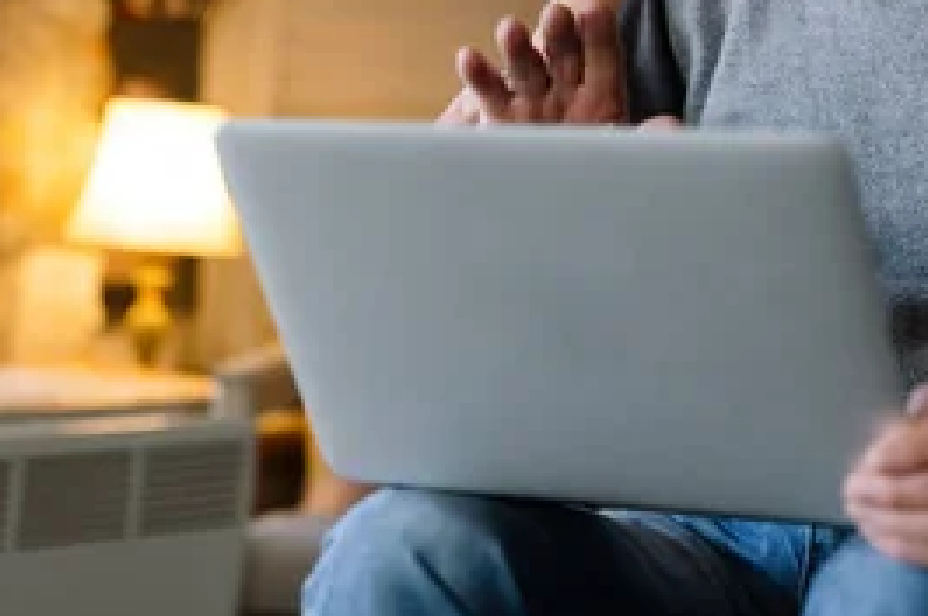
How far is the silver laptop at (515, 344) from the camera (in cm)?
126.9
